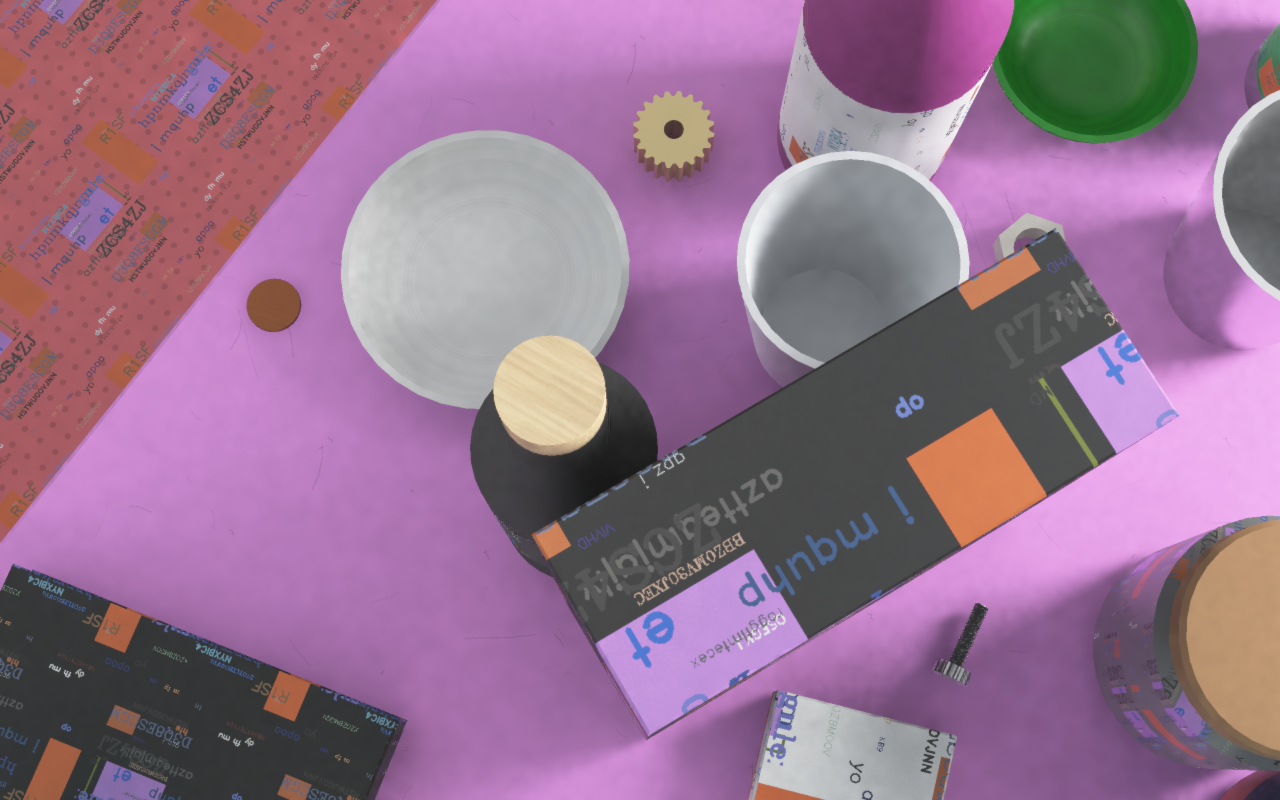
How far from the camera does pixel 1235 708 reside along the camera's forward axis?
0.586m

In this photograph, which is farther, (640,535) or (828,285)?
(828,285)

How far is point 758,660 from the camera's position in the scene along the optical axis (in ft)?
1.551

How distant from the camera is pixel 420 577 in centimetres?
70.2

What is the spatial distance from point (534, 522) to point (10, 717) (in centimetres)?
24.4

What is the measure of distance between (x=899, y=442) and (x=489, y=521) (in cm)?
26.0

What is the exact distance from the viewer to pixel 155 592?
701 millimetres

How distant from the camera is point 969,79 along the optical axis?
59.7cm

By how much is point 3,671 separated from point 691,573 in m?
0.324

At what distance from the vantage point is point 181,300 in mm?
1668

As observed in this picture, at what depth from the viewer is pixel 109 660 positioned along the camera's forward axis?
0.673 metres

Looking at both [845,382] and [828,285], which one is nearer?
[845,382]

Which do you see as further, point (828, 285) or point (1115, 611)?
point (828, 285)

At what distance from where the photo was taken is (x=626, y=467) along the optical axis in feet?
1.804

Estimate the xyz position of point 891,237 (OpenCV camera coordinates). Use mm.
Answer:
(94, -61, 671)

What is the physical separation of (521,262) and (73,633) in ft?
0.735

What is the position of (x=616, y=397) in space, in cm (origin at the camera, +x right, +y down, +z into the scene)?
(-0.7, -0.1, 54.8)
